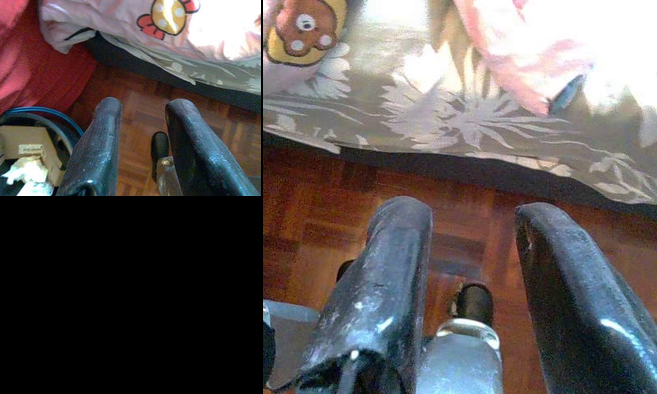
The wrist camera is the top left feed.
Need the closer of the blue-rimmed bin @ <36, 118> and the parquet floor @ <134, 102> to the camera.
the blue-rimmed bin

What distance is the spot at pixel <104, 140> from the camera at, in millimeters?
~61 mm

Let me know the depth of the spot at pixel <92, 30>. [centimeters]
~38.6 cm

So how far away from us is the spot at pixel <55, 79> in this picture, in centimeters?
~48.5 cm

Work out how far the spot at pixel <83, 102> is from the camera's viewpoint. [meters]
~0.715 m

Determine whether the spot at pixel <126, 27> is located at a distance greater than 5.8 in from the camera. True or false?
true

